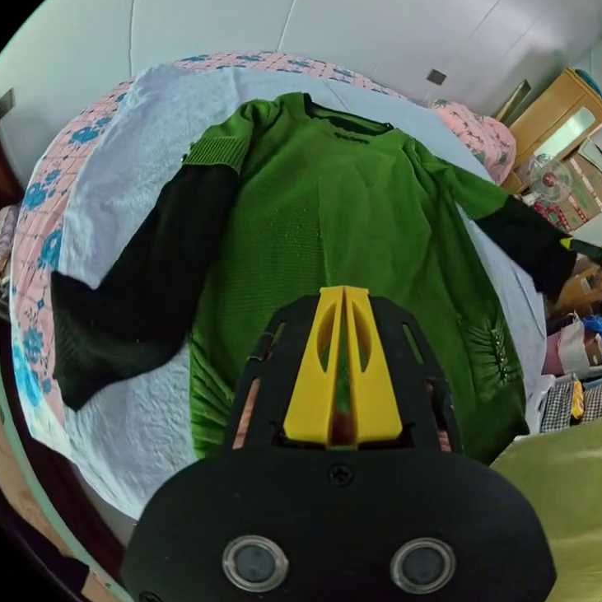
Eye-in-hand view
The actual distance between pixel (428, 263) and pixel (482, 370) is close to seven inches.
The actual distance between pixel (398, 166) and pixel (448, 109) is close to forty-six inches.
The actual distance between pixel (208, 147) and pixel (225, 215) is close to four inches.
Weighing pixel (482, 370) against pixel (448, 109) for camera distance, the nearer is pixel (482, 370).
